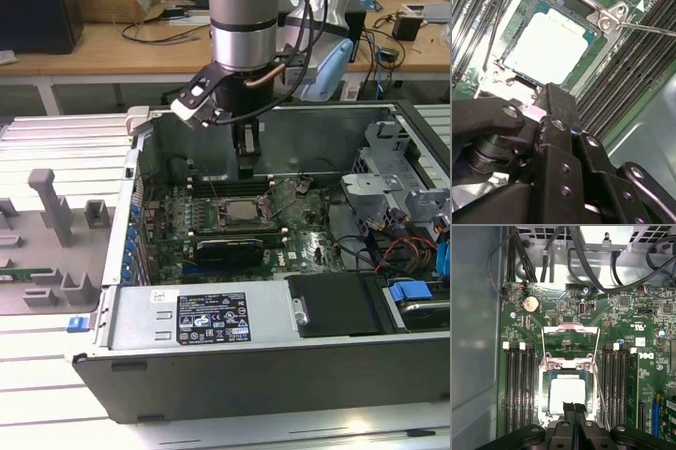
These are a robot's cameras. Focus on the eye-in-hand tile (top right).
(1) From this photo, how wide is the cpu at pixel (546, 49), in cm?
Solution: Around 4.4 cm
